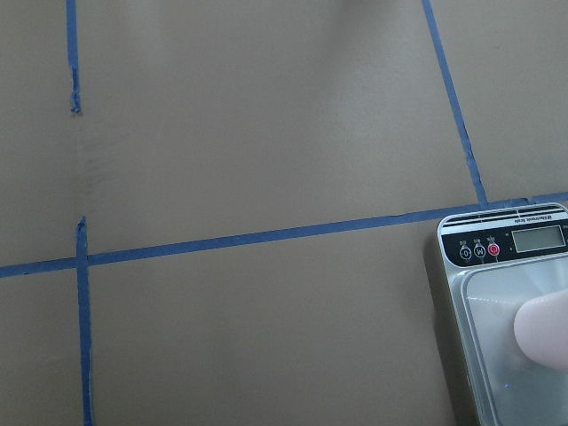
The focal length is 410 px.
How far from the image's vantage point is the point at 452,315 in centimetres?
39.9

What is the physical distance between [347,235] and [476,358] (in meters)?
0.157

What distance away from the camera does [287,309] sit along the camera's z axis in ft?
1.264

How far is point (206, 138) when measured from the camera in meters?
0.417

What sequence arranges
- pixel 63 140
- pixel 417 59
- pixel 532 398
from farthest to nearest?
pixel 417 59 > pixel 63 140 > pixel 532 398

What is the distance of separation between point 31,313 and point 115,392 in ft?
0.335

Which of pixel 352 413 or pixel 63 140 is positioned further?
pixel 63 140

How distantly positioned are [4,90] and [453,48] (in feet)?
1.574

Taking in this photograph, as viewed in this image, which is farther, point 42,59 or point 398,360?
point 42,59

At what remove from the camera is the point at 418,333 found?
39.3 cm

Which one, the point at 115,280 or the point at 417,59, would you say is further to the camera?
the point at 417,59

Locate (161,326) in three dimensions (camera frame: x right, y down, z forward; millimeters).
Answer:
(-111, 99, 371)

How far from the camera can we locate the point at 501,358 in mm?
361

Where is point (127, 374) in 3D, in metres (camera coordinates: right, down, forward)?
(-0.136, 0.138, 0.358)

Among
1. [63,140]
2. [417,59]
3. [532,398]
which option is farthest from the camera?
[417,59]

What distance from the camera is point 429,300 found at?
401 mm

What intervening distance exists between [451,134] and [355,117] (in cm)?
10.7

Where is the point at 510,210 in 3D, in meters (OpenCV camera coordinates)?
(0.226, -0.005, 0.412)

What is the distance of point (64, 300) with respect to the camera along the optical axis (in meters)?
0.367

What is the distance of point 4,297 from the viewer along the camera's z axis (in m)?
0.362

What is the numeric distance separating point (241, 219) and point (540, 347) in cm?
27.6

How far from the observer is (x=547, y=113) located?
46.6 cm

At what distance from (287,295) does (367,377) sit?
0.340 feet
